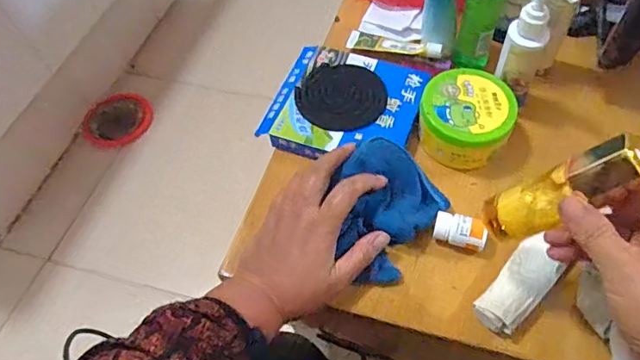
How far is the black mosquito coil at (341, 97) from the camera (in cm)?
53.7
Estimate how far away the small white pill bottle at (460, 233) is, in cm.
45.6
